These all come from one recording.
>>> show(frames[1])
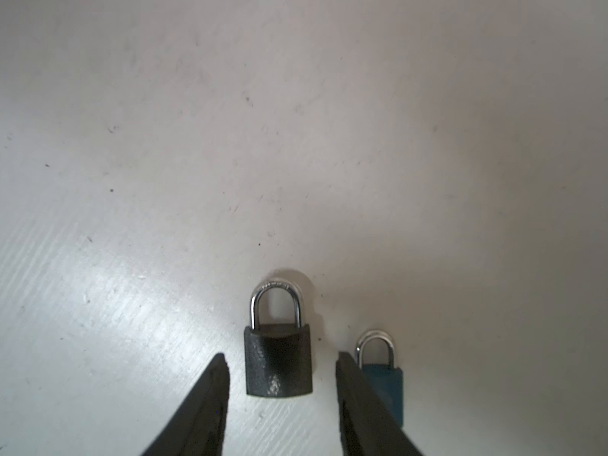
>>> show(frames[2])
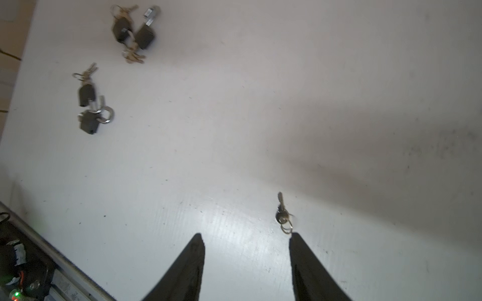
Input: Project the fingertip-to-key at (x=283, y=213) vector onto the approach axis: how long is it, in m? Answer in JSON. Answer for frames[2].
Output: {"estimate_m": 0.071}
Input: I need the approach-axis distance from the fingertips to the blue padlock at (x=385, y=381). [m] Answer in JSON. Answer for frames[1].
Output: {"estimate_m": 0.015}
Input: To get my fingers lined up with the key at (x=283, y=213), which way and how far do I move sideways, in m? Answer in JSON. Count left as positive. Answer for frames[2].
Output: {"left_m": -0.041}
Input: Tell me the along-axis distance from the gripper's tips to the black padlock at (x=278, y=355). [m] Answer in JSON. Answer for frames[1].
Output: {"estimate_m": 0.019}
